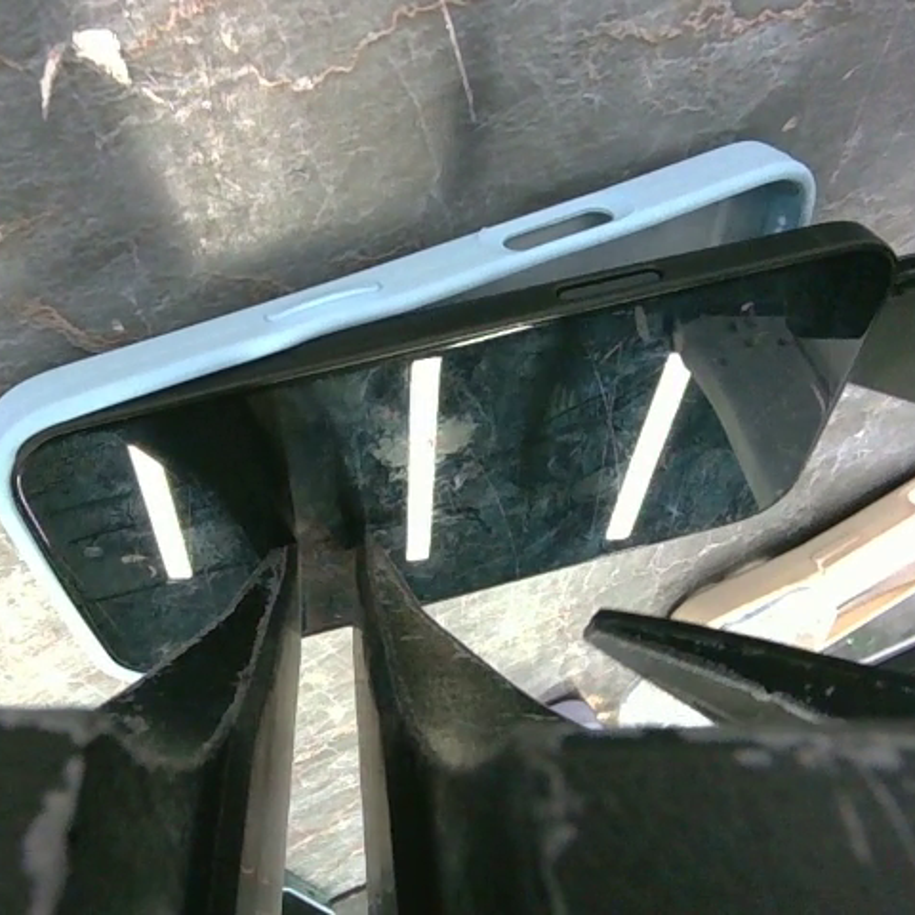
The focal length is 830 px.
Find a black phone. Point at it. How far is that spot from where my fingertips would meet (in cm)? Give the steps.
Where the fingertips would meet: pixel (324, 563), depth ≈ 14.9 cm
Black phone: pixel (509, 433), depth ≈ 14.1 cm
Forward = object depth − fingertip depth = 14.1 − 14.9 = -0.8 cm
Right of the fingertips ≈ 3.2 cm
Down from the fingertips ≈ -2.3 cm
Straight-line distance = √(forward² + right² + down²) = √((-0.8)² + 3.2² + (-2.3)²) = 4.0 cm
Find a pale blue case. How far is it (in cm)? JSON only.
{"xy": [734, 195], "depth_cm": 14.0}
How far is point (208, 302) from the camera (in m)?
0.127
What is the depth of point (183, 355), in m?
0.121
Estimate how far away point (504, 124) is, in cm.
12.6
